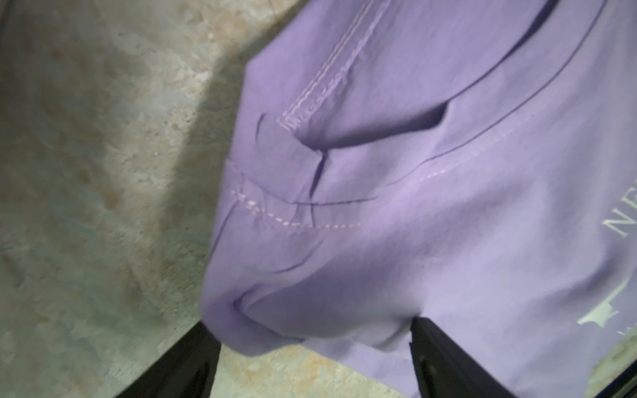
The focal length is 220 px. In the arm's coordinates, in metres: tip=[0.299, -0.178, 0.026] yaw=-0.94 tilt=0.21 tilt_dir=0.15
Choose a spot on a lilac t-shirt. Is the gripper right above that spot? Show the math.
Lilac t-shirt: at (430, 177)
Going straight down, the gripper lands at: (314, 315)
Error right in the image ≈ 0.045 m
Error up in the image ≈ 0.059 m
Image right, in the arm's axes = (cos(yaw), sin(yaw)) = (cos(-0.94), sin(-0.94)) = (0.590, -0.808)
Image up, in the arm's axes = (-sin(yaw), cos(yaw)) = (0.808, 0.590)
Move = error right × image right + error up × image up = 0.045 × (0.590, -0.808) + 0.059 × (0.808, 0.590) = (0.074, -0.002) m
New position = tip + move = (0.299, -0.178) + (0.074, -0.002) = (0.373, -0.180) m
Distance to move = √(0.074² + (-0.002)²) = 0.074 m
Lined up (within 0.02 m)? 0.074 ≥ 0.02, so no
